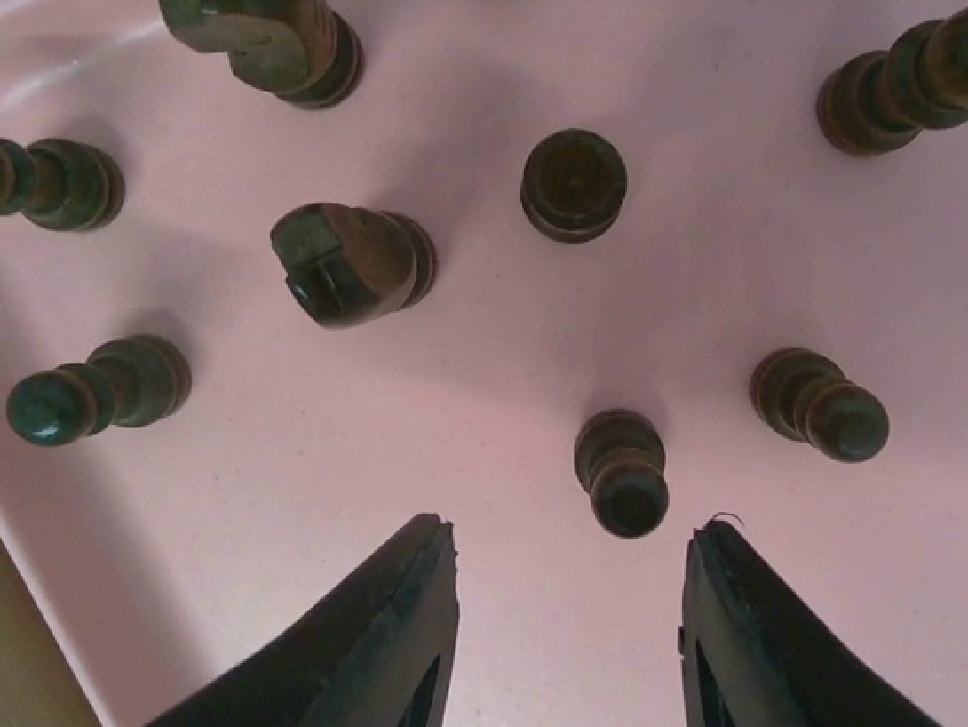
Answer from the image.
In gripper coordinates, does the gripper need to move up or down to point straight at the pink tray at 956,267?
up

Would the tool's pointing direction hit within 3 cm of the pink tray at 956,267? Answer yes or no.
no

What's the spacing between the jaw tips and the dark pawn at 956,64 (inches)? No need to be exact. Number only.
3

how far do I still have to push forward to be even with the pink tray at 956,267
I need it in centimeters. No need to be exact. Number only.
4

